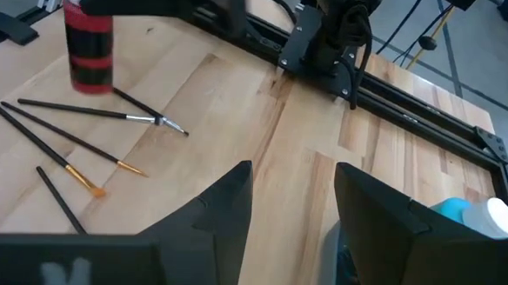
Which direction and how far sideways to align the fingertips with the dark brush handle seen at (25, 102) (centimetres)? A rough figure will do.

27 cm left

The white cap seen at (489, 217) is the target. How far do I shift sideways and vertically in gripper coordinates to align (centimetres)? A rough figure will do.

14 cm right; 6 cm down

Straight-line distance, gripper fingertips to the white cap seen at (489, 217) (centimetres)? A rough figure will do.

17 cm

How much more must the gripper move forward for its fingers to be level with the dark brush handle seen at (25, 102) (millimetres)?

193 mm

